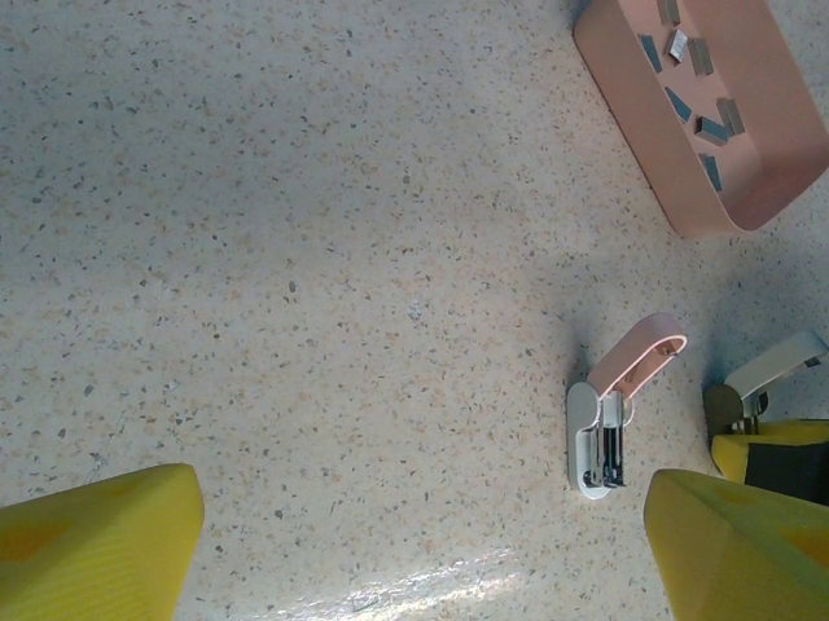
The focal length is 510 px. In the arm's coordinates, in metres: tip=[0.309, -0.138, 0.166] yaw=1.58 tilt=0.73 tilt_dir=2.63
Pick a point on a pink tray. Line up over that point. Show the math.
Pink tray: pixel (770, 162)
Where the gripper would land: (287, 428)
Offset right in the picture ~ 0.347 m
Offset up in the picture ~ 0.187 m
Picture right, in the arm's axes = (cos(yaw), sin(yaw)) = (cos(1.58), sin(1.58)) = (-0.009, 1.000)
Picture up, in the arm's axes = (-sin(yaw), cos(yaw)) = (-1.000, -0.009)
Move = offset right * picture right + offset up * picture up = 0.347 * (-0.009, 1.000) + 0.187 * (-1.000, -0.009) = (-0.190, 0.345) m
New position = tip + move = (0.309, -0.138) + (-0.190, 0.345) = (0.119, 0.207) m
Length of the move = sqrt((-0.190)**2 + 0.345**2) = 0.394 m
Lined up before the move (within 0.02 m)? 0.394 >= 0.02, so no
